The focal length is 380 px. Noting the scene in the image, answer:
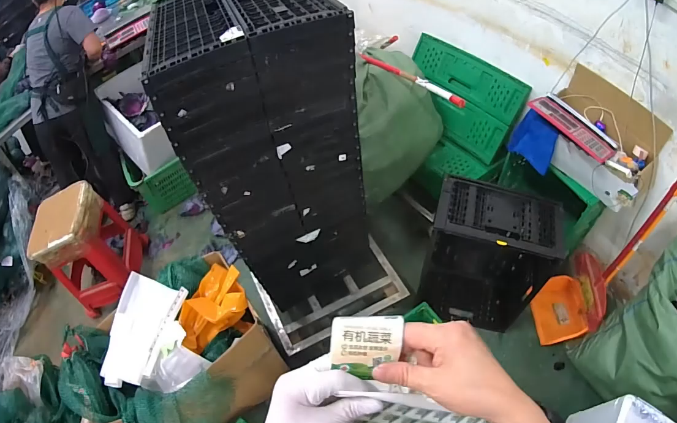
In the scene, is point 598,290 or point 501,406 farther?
point 598,290

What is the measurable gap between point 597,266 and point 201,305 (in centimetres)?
148.0

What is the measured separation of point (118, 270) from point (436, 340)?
163.2 centimetres

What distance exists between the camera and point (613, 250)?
139.8 centimetres

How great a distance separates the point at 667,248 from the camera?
95.4 centimetres

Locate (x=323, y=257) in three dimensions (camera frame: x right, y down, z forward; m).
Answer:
(-0.048, 0.150, 1.244)

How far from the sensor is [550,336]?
4.482 feet

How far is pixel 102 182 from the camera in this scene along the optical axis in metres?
2.04

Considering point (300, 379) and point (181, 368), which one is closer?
point (300, 379)

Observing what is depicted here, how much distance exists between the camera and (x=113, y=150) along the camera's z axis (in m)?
1.93

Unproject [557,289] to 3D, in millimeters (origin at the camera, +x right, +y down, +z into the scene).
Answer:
(1029, 336, 1525)

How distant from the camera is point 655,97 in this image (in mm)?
852

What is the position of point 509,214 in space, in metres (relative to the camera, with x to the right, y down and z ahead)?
(0.515, -0.003, 1.060)

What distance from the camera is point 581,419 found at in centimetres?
78.4

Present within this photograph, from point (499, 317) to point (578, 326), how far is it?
1.308 feet

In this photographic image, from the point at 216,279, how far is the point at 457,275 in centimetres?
101.6

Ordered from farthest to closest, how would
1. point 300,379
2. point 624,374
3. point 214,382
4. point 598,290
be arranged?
point 598,290 → point 624,374 → point 214,382 → point 300,379

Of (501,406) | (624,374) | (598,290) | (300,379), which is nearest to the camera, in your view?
(501,406)

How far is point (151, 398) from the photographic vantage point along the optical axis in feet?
2.64

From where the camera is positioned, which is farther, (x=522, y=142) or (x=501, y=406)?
(x=522, y=142)

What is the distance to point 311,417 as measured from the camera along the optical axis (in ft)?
0.88

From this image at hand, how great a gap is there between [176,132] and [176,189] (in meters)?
1.30

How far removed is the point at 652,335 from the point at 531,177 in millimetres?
935
